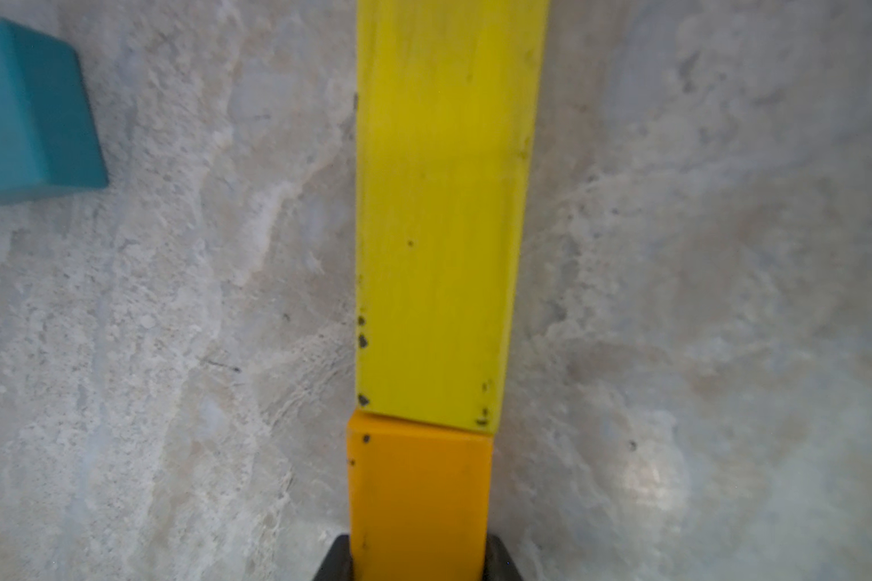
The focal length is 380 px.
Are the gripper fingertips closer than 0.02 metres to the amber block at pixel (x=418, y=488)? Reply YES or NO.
NO.
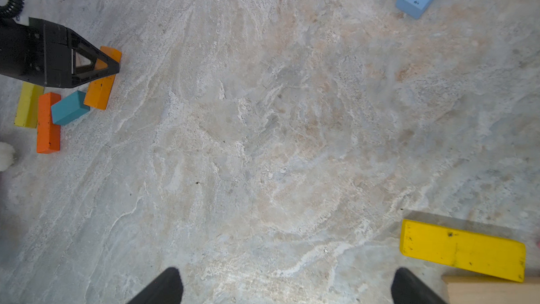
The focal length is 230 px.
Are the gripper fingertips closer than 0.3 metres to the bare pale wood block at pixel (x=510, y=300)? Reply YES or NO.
YES.
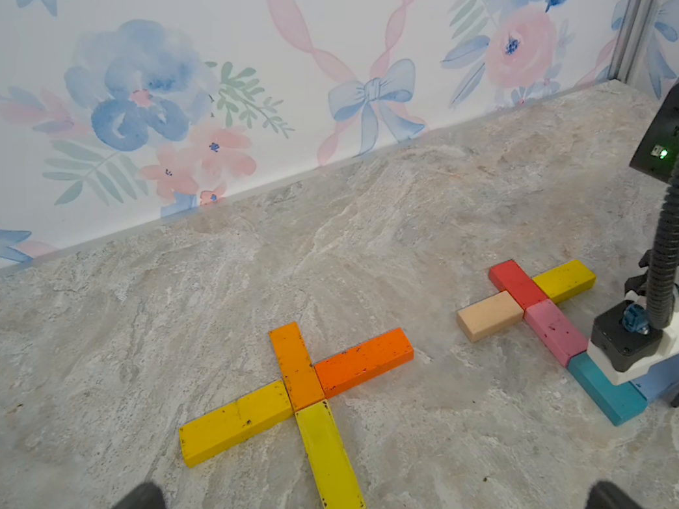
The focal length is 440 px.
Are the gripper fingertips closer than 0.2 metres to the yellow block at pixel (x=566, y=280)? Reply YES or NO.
NO.
